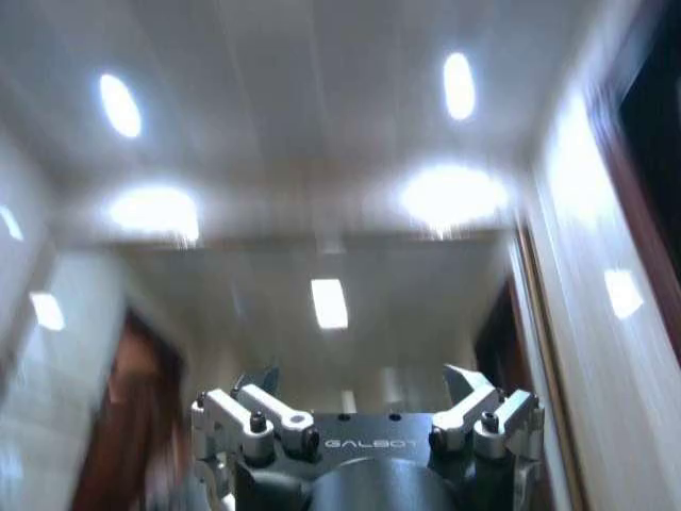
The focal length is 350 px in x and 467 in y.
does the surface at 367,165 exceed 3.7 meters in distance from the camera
No
